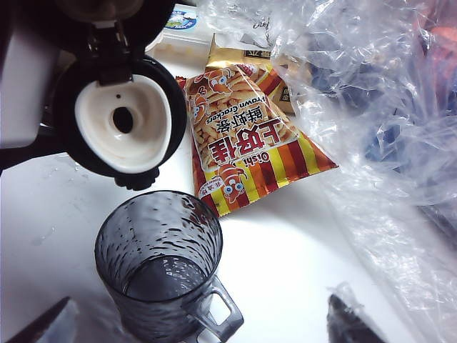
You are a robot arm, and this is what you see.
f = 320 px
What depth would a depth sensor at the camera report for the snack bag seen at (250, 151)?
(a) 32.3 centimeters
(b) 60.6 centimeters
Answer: (a) 32.3 centimeters
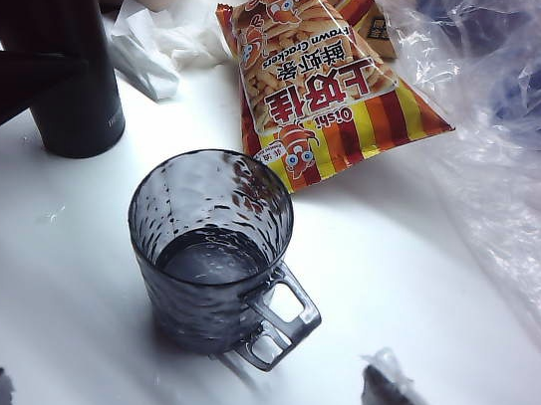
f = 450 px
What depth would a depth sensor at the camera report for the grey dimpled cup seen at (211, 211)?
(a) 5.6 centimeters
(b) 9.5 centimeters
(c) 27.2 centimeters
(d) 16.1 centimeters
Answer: (c) 27.2 centimeters
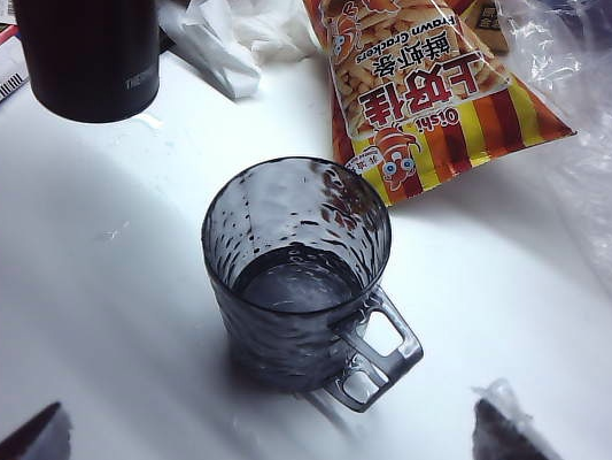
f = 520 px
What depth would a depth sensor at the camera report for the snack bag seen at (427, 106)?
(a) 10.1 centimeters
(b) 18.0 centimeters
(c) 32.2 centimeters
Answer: (c) 32.2 centimeters
